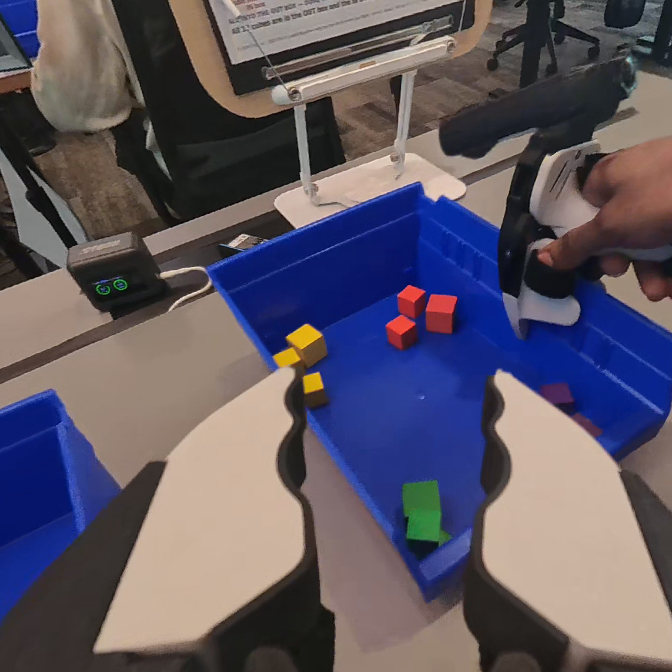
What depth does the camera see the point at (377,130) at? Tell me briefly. Estimated at 279.8 centimetres.
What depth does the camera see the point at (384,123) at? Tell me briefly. Estimated at 285.4 centimetres.
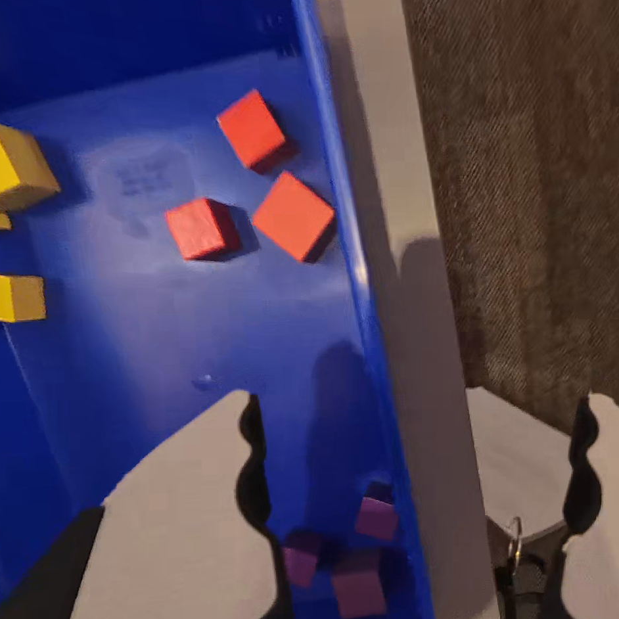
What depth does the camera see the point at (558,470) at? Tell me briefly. Estimated at 59.6 centimetres.
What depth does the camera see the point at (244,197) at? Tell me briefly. Estimated at 26.7 centimetres.
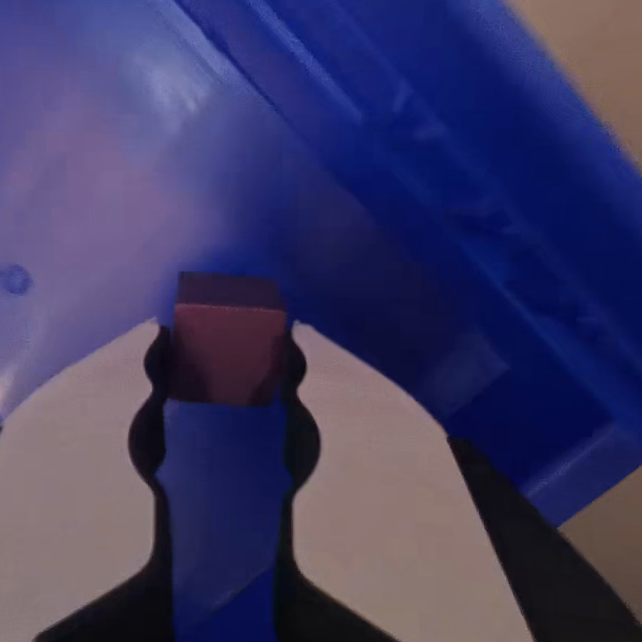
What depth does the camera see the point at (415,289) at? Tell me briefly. Estimated at 18.9 centimetres.
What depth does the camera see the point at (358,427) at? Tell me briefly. Estimated at 9.6 centimetres.
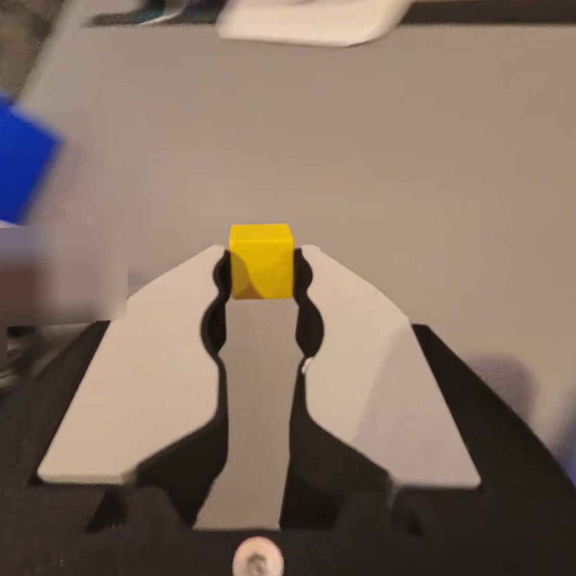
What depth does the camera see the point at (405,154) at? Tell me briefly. Estimated at 33.1 centimetres.
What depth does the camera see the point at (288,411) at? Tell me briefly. Estimated at 32.8 centimetres.
